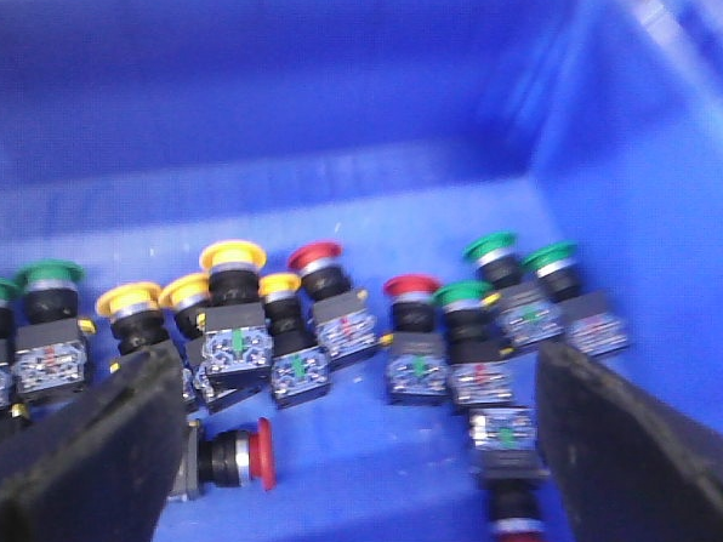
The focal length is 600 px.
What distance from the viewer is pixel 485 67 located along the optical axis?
1.339ft

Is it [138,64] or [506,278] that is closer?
[138,64]

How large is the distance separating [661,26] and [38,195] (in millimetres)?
396

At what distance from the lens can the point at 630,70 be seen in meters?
0.34

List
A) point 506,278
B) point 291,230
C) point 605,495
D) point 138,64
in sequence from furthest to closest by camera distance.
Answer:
point 291,230 > point 506,278 > point 138,64 > point 605,495

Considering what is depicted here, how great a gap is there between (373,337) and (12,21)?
254 mm

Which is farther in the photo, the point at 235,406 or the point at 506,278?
the point at 506,278

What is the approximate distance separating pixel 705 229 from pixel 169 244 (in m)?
0.32

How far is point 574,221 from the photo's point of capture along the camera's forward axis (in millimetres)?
416

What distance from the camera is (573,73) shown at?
1.285 feet

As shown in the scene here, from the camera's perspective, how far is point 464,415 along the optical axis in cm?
36.1

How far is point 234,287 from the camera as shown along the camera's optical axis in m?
0.33

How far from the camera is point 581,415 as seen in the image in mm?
98

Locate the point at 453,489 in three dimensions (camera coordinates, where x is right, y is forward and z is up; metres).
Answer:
(0.053, 0.352, -0.126)

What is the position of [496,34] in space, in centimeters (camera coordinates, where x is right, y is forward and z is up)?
(8.7, 38.5, 15.3)

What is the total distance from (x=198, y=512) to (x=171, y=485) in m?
0.24

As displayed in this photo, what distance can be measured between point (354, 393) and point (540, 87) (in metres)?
0.25

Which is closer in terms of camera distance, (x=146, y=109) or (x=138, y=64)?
(x=138, y=64)

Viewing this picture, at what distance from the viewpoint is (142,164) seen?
408 mm

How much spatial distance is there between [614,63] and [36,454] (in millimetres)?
364

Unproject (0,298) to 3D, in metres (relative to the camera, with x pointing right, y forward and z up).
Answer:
(-0.202, 0.336, -0.015)

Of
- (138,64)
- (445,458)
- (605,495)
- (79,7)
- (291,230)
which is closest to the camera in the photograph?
(605,495)

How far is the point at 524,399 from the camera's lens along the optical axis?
380 mm
